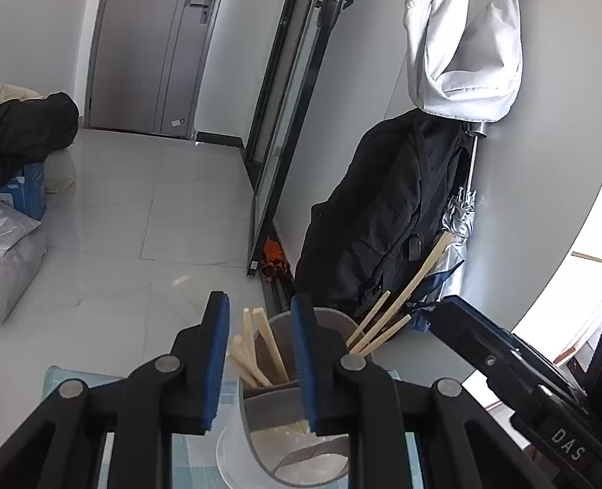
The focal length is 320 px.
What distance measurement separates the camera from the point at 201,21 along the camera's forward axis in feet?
5.57

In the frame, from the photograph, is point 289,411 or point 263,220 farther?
point 263,220

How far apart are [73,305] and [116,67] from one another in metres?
1.81

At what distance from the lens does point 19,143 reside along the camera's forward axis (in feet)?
2.02

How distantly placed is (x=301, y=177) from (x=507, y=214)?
2.635ft

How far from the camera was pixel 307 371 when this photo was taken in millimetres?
85

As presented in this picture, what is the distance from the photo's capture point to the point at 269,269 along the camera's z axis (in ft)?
3.68

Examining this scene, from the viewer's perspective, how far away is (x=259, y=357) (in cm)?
20.3

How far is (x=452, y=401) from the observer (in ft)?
0.23

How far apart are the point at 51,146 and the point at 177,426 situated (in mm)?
1057

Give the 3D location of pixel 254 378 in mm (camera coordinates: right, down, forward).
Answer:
(-28, 88, 194)

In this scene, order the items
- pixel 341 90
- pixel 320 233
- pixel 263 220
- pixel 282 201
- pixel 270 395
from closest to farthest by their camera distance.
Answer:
pixel 270 395
pixel 320 233
pixel 341 90
pixel 263 220
pixel 282 201

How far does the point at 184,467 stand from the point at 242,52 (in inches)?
90.74

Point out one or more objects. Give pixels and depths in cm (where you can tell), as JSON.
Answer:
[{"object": "white bag", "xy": [461, 44]}, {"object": "grey divided utensil holder", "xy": [311, 437]}, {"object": "black backpack", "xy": [383, 204], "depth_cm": 44.1}, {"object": "blue checked cloth", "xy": [196, 487], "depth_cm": 22.3}, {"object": "folded umbrella", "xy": [458, 225], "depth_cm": 43.4}]

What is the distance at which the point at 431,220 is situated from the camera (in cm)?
44.9

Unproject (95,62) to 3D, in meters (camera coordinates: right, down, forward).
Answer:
(-1.400, -1.274, 1.617)

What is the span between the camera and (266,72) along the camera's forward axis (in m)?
1.84

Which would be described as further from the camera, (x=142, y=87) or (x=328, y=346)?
(x=142, y=87)
